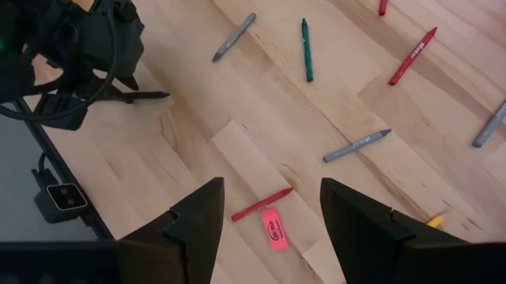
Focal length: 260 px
Input: Robot, how far forward along the gripper's pointing direction is the red crayon from your fingertips, in mm? No need to be exact. Say it as you would aloud.
Output: One hundred eighty-three millimetres
Input: Robot, how far forward along the gripper's pointing direction is the pink eraser from your fingertips, in mm? No need to be exact. Say it as you would aloud.
Output: One hundred sixty-six millimetres
Input: how about the pink eraser, up or down from the gripper's centerline in the gripper cam?
Output: Down
